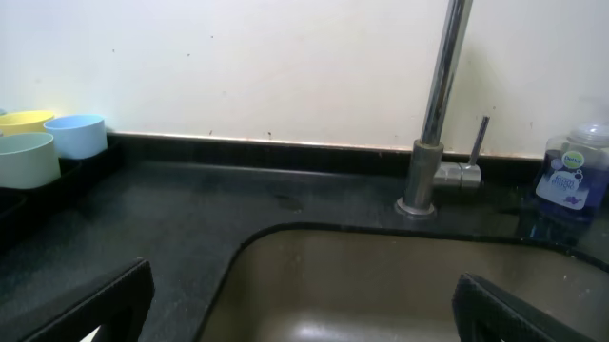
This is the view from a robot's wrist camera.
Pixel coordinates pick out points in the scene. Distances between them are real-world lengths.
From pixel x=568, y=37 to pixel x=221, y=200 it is 55 cm.
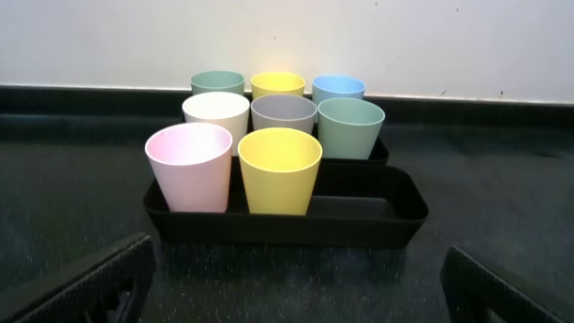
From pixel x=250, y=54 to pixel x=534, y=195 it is 42 cm.
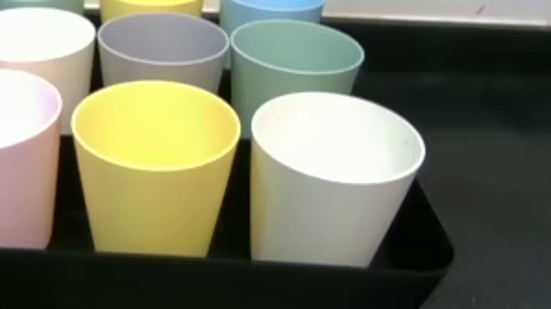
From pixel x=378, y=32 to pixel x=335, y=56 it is 16 cm.
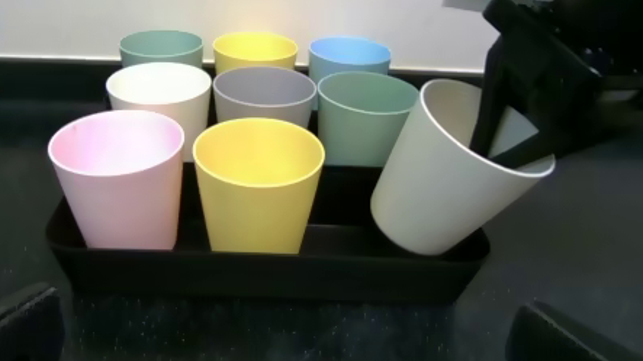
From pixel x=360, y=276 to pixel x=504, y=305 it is 10 cm.
